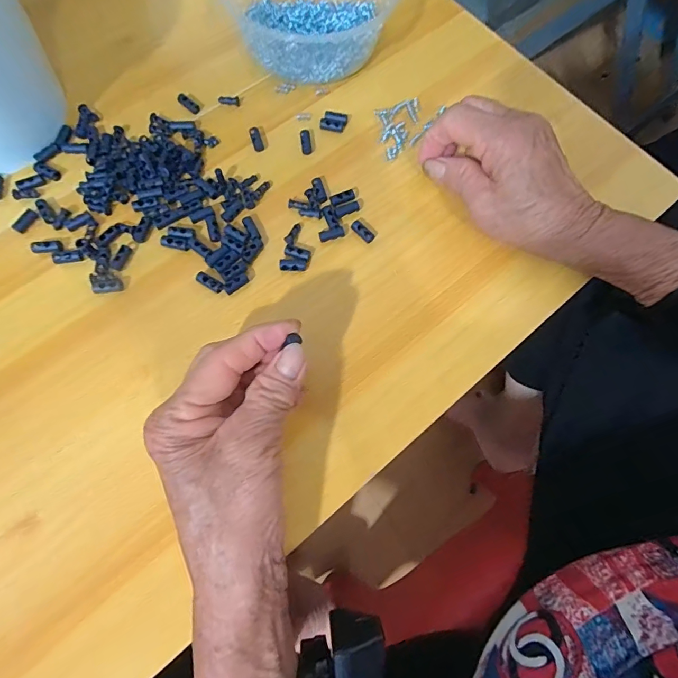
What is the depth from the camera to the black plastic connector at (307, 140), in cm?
32.3
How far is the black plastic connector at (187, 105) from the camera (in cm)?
33.2
